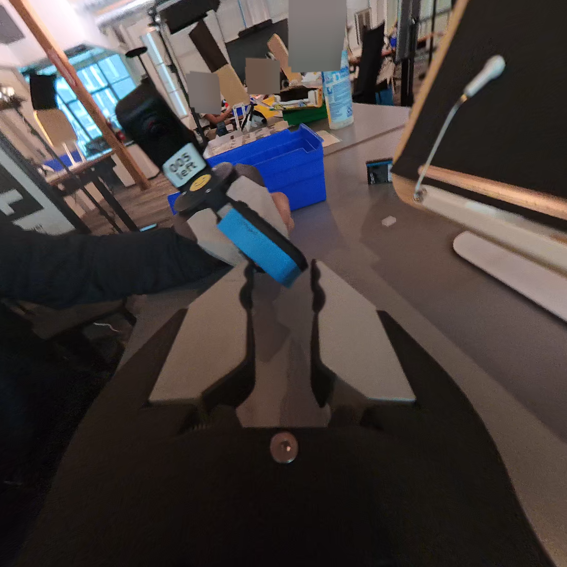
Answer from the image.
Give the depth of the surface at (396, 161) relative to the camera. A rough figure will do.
25 cm
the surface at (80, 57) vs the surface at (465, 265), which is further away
the surface at (80, 57)
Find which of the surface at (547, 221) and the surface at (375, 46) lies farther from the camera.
the surface at (375, 46)
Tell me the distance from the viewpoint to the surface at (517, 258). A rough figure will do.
24 cm
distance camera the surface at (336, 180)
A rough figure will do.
51 cm
